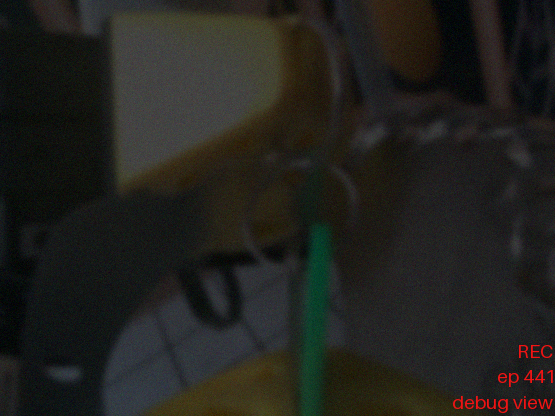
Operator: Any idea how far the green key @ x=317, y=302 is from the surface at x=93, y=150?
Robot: roughly 0.099 metres
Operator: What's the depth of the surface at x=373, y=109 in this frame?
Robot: roughly 0.878 metres
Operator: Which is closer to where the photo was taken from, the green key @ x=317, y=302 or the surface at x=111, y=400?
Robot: the green key @ x=317, y=302
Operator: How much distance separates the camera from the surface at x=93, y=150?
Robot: roughly 0.140 metres
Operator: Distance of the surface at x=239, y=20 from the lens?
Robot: roughly 0.082 metres
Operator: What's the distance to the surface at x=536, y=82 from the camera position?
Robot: roughly 0.575 metres
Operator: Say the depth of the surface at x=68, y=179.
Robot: roughly 0.138 metres
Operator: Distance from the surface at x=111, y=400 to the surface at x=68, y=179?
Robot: roughly 0.577 metres
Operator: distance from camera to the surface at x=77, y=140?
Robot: roughly 0.138 metres
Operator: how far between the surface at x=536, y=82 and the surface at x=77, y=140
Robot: roughly 0.585 metres
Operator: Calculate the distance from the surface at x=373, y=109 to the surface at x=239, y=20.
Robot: roughly 0.828 metres
